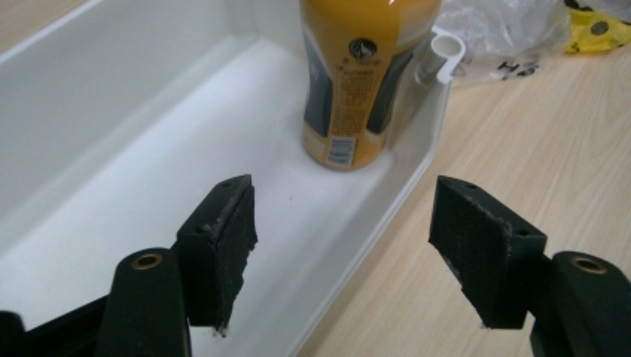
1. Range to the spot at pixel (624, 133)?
Maybe 25.1 cm.
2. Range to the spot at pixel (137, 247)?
Maybe 20.9 cm.
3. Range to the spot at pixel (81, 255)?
Maybe 20.7 cm.
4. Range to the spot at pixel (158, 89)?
Maybe 25.2 cm.
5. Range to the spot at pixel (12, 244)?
Maybe 20.8 cm.
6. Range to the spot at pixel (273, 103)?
Maybe 25.5 cm.
